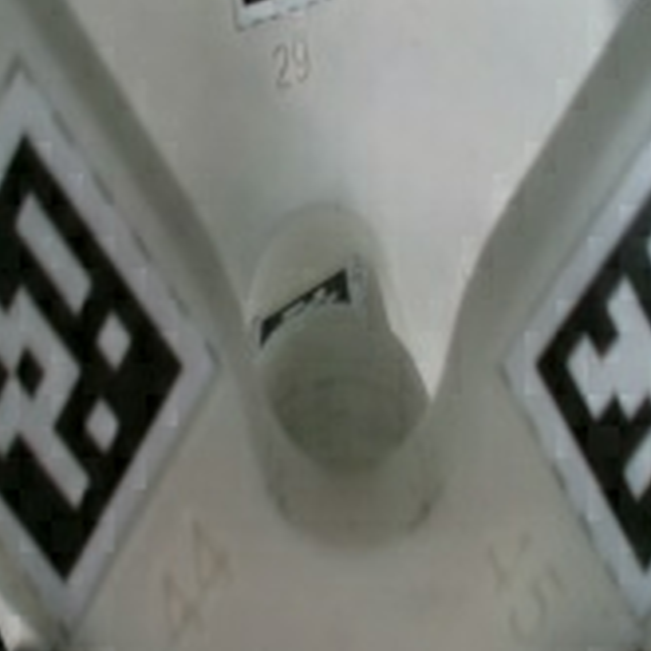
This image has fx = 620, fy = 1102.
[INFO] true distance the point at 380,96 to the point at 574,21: 5.1 cm.
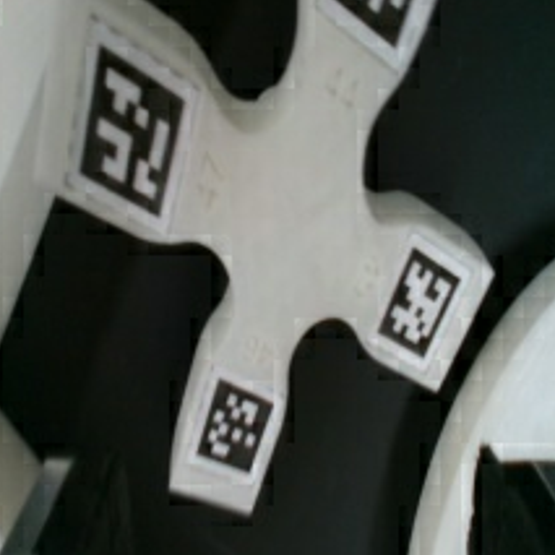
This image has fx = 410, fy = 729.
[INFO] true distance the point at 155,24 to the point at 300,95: 3.6 cm.
